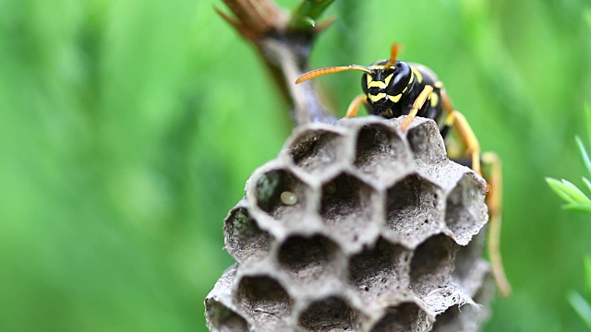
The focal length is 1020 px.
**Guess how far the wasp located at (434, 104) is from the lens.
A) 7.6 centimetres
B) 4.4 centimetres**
A

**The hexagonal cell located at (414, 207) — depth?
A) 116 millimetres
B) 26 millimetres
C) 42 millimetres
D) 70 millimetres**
D

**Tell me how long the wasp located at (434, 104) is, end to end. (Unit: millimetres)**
19 millimetres

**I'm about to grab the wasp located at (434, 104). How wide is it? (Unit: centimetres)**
0.4 centimetres

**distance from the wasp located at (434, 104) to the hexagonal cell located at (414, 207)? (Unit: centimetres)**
1.0 centimetres

